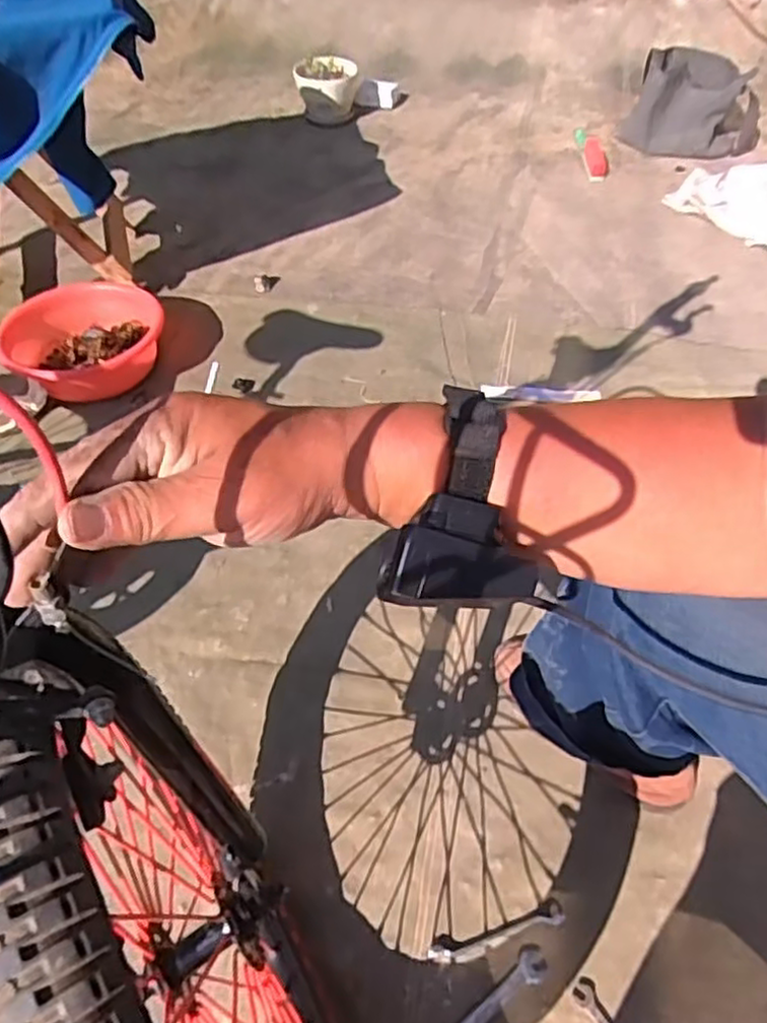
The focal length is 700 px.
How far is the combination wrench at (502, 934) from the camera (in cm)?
69.2
